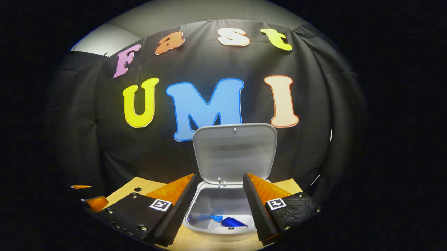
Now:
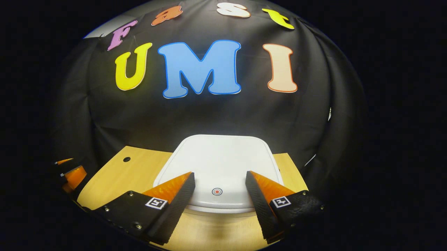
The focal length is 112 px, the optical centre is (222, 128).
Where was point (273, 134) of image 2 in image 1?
[279, 164]
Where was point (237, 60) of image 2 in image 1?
[241, 100]
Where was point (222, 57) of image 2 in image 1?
[227, 99]
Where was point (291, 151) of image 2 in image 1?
[296, 176]
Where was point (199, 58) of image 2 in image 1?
[205, 100]
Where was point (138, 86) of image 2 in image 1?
[148, 126]
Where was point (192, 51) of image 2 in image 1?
[199, 92]
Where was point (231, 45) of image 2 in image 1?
[235, 84]
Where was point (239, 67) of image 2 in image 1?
[243, 107]
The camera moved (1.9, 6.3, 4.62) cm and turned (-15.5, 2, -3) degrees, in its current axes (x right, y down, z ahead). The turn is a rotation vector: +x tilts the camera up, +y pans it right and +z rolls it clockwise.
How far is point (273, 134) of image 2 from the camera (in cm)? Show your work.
Match in image 1: (279, 164)
Lens distortion: too large to triangulate
Estimated depth ≈ 59.4 cm
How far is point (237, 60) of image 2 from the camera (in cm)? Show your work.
Match in image 1: (241, 100)
Lens distortion: too large to triangulate
Estimated depth ≈ 39.9 cm
